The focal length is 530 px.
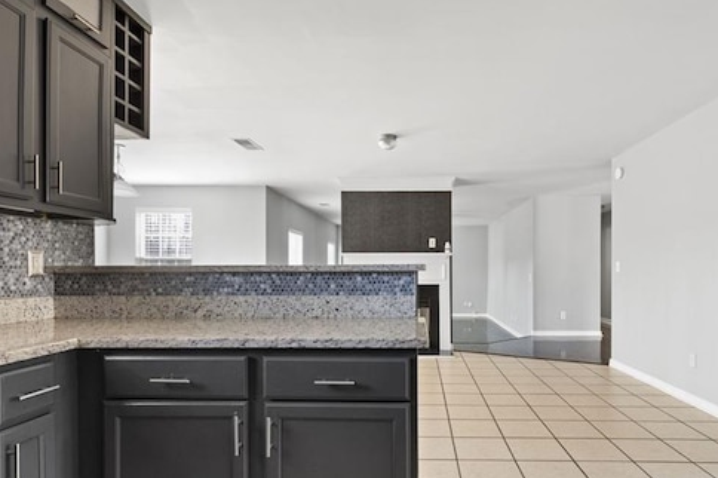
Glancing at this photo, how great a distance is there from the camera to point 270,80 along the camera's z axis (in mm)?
3665

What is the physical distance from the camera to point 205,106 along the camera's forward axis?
4.26 m

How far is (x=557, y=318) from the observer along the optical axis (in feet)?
27.8

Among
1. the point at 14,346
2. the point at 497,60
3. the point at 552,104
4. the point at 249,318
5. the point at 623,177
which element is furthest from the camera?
the point at 623,177

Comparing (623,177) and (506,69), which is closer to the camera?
(506,69)

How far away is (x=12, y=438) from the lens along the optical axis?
152cm

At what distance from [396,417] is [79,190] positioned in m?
1.47

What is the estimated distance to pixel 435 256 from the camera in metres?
6.95

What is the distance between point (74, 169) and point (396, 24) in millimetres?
1673

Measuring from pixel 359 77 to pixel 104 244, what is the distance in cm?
633

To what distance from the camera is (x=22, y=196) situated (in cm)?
186

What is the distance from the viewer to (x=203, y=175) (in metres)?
7.40

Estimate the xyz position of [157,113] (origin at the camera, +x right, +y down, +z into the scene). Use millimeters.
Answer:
(-1628, -1016, 4512)

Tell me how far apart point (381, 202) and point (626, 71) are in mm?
4144

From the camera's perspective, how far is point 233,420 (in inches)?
68.7

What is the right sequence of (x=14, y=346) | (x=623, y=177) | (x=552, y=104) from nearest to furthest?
(x=14, y=346) < (x=552, y=104) < (x=623, y=177)

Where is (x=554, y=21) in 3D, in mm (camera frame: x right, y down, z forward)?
(997, -1104, 2672)

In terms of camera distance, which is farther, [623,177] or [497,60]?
[623,177]

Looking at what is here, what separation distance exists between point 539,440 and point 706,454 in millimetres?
989

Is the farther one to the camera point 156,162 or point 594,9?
point 156,162

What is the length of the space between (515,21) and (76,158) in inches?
83.0

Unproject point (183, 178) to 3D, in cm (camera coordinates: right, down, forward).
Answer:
(-245, -83, 769)

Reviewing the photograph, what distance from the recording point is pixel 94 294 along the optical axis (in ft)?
8.08
